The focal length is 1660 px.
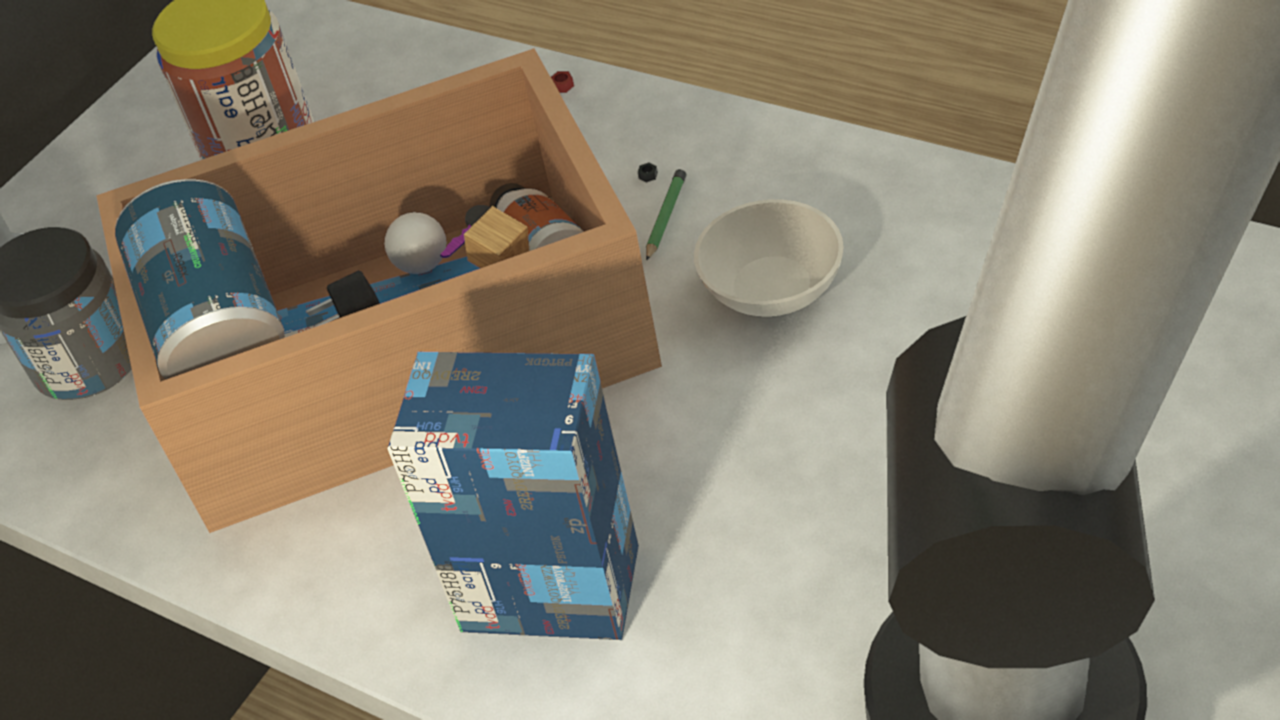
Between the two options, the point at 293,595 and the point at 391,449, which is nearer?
the point at 391,449

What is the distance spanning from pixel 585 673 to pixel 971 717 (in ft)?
0.731

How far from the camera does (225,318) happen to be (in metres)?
0.934

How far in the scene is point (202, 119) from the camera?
3.784 feet

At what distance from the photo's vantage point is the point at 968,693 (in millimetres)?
784

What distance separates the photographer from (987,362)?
2.076 ft

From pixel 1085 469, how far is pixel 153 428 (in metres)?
0.542

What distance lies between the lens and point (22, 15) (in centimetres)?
136.9

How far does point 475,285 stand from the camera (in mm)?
961

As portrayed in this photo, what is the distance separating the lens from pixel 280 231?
3.671 ft

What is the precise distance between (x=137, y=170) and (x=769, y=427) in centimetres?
56.3

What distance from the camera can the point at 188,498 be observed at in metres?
1.042

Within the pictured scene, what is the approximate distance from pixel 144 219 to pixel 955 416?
0.526 m

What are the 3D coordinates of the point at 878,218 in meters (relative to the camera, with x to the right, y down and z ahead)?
(0.162, -0.096, 1.125)

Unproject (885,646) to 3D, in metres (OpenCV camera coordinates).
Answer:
(0.127, 0.149, 0.861)

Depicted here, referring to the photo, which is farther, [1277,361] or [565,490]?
[1277,361]

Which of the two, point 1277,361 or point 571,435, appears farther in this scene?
point 1277,361
